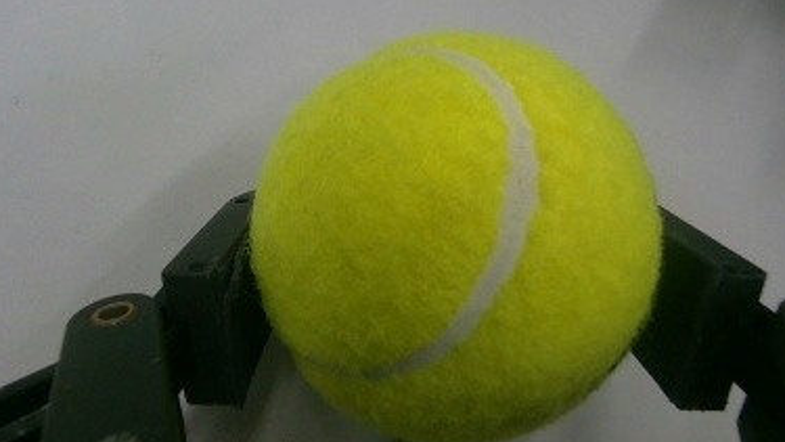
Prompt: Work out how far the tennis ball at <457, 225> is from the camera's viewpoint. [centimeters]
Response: Somewhere near 4.3 cm.

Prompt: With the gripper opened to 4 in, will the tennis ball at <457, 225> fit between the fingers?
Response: yep

